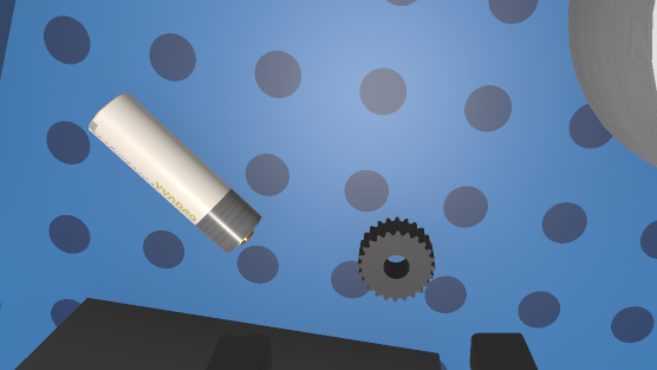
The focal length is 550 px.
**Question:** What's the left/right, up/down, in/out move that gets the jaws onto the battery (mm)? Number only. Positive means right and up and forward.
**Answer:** [-52, 26, 41]

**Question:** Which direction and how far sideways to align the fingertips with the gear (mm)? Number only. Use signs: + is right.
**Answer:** 9

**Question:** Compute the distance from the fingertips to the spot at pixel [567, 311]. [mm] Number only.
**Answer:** 81

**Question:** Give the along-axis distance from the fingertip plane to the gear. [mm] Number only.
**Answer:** 45

